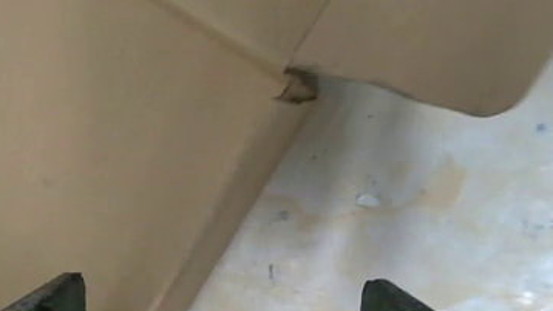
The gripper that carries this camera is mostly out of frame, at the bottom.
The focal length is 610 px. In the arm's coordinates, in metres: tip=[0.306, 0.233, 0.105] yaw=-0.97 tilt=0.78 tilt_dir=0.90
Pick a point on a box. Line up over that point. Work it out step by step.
Box: pixel (23, 54)
Spot straight below the gripper: (286, 237)
Offset right in the image: about -0.112 m
Offset up in the image: about 0.072 m
Image right, in the arm's axes = (cos(yaw), sin(yaw)) = (cos(-0.97), sin(-0.97)) = (0.565, -0.825)
Image up, in the arm's axes = (-sin(yaw), cos(yaw)) = (0.825, 0.565)
Move = offset right * image right + offset up * image up = -0.112 * (0.565, -0.825) + 0.072 * (0.825, 0.565) = (-0.004, 0.133) m
New position = tip + move = (0.306, 0.233) + (-0.004, 0.133) = (0.302, 0.366) m
Distance to move = sqrt((-0.004)^2 + 0.133^2) = 0.133 m
Lined up before moving (within 0.02 m)? 0.133 >= 0.02, so no
